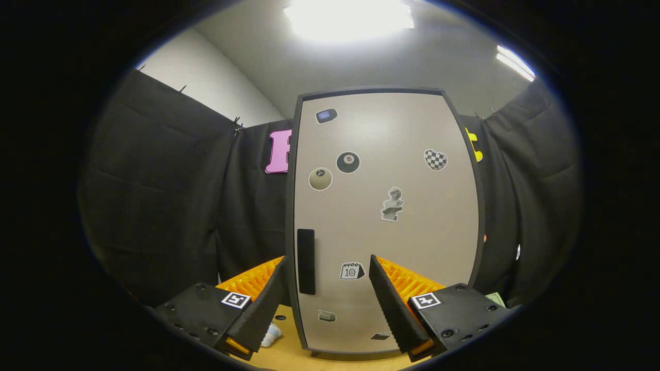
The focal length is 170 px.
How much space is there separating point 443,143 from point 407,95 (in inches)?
6.45

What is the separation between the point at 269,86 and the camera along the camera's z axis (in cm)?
208.5

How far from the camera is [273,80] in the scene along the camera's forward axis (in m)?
1.944

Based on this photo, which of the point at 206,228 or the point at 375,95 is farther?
the point at 206,228

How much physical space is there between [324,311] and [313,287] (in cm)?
10.0

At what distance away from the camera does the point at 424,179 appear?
26.0cm

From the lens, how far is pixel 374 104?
0.319 m

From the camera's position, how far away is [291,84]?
2.077 metres

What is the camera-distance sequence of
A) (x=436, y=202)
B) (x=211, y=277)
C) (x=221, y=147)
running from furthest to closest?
1. (x=221, y=147)
2. (x=211, y=277)
3. (x=436, y=202)

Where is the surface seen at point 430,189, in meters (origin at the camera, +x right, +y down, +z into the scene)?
(0.178, 0.002, 0.253)

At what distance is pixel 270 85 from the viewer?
6.759 ft

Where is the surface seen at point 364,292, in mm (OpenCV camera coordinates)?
(63, 224, 247)

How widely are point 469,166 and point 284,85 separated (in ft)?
9.263

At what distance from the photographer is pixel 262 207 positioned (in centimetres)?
90.8

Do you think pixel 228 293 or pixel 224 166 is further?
pixel 224 166

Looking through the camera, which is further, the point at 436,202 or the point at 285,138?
the point at 285,138

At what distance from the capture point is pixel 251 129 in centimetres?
111.1

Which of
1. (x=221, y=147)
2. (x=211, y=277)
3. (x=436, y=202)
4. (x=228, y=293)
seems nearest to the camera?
(x=228, y=293)

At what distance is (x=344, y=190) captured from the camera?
299mm

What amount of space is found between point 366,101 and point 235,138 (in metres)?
1.134

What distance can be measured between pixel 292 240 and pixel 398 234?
0.204 meters

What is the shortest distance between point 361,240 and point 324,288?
5.39 inches

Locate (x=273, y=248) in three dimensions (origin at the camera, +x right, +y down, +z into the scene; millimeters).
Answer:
(-337, 392, 847)
